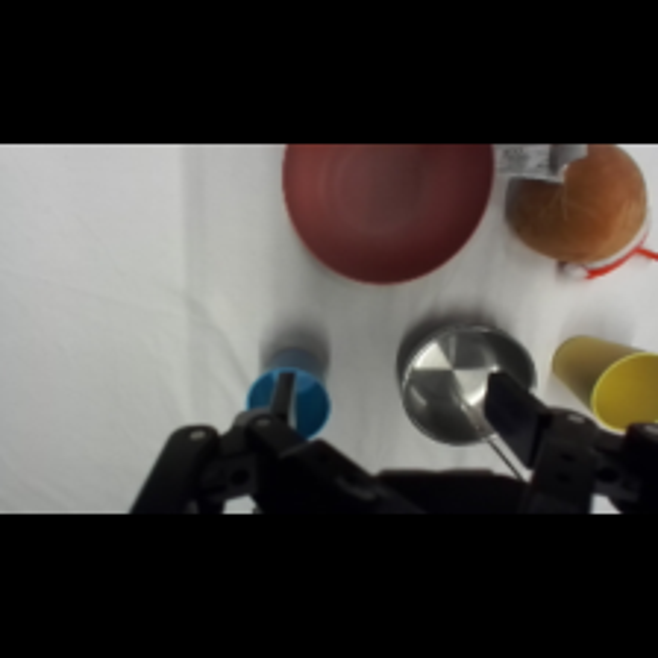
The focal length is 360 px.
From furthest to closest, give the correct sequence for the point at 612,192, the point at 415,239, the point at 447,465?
the point at 447,465
the point at 415,239
the point at 612,192

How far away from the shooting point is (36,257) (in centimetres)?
37.8

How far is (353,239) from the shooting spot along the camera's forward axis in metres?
0.360

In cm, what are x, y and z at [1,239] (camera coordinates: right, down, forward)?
(-34.5, -9.9, 37.3)

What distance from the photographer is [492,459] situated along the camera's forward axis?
44.9 centimetres

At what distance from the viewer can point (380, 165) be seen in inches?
13.63

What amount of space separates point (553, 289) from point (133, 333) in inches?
18.42

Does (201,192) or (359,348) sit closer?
(201,192)

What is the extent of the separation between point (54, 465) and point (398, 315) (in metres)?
0.474

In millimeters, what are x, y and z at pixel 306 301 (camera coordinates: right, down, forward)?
(-26, -36, 390)

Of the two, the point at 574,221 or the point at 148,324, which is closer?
the point at 574,221

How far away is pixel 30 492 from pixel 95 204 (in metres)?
0.391

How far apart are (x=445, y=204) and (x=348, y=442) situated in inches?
11.51

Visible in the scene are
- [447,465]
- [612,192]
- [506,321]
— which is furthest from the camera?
[447,465]

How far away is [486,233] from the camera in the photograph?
0.368 metres

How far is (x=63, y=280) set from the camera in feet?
1.264

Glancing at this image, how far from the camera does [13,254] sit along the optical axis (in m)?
0.377

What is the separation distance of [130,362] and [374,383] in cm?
28.5

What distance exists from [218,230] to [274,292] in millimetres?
85

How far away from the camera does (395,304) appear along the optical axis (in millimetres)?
390

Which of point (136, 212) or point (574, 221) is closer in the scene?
point (574, 221)

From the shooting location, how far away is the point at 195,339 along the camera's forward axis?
404 millimetres

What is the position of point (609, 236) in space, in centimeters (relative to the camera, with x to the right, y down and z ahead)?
(23.0, -8.0, 29.3)
